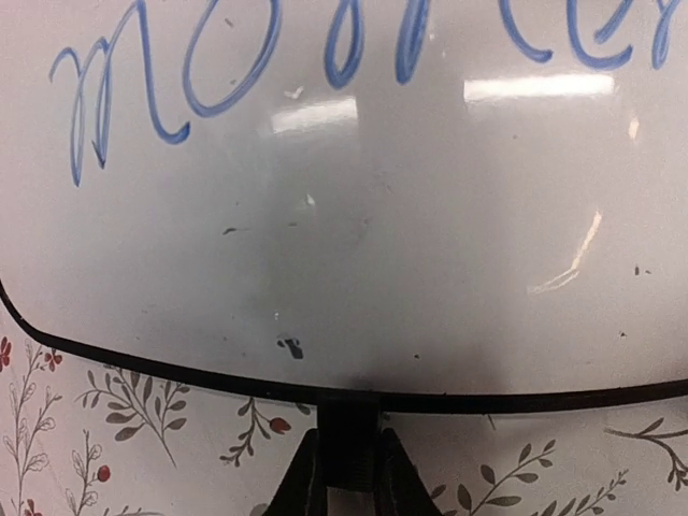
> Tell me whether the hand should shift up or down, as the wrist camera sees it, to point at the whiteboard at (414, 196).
up
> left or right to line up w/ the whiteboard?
right
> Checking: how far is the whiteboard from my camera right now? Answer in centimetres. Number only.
6.4
